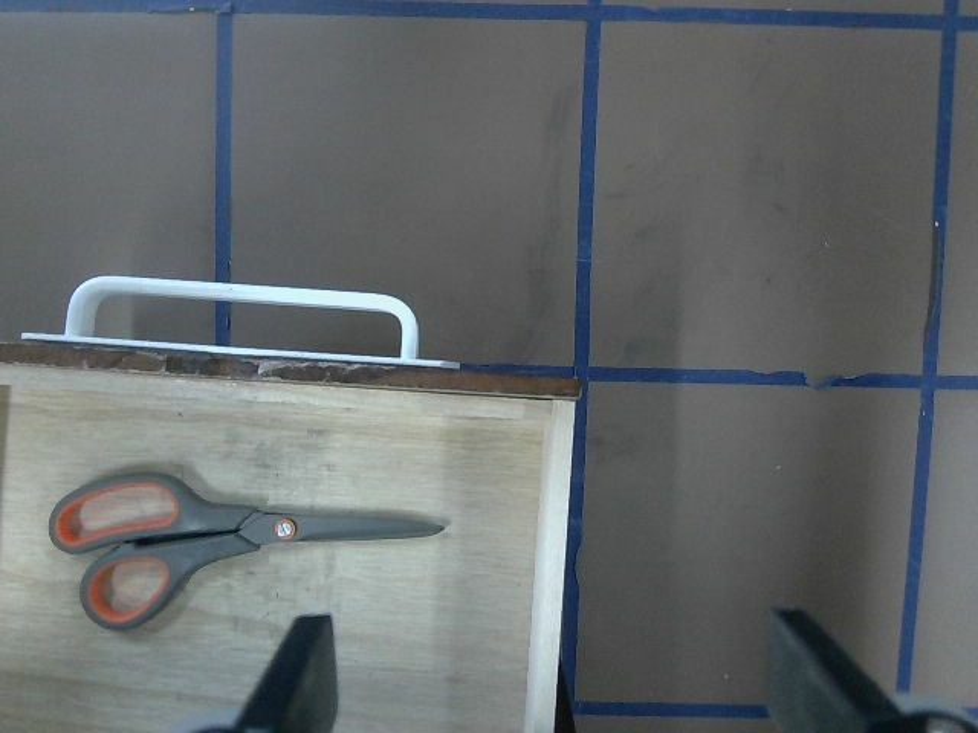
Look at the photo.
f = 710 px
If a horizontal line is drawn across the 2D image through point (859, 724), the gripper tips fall above it.
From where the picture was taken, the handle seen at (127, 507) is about 36.4 centimetres away.
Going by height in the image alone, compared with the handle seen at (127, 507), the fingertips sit lower.
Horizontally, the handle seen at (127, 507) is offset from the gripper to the left.
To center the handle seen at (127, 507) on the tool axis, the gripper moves 20.1 centimetres to the left and 3.3 centimetres down.
